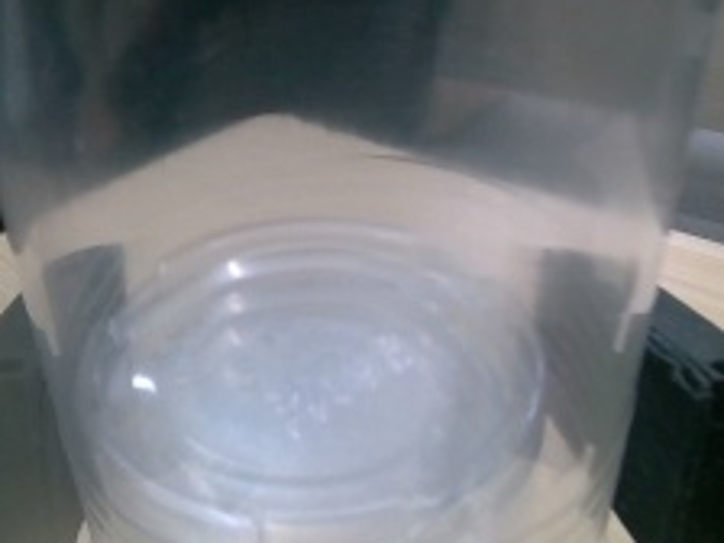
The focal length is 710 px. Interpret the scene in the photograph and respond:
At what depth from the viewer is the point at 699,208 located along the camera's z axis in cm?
156.6

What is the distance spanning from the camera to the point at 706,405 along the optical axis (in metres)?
0.075

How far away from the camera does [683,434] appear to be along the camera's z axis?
77 millimetres

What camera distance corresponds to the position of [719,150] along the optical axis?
4.891 ft

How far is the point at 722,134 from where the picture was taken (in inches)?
58.14

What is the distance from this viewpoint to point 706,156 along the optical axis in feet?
4.969

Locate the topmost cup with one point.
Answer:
[311, 266]

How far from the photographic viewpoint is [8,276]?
0.415 m

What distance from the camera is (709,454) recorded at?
76mm
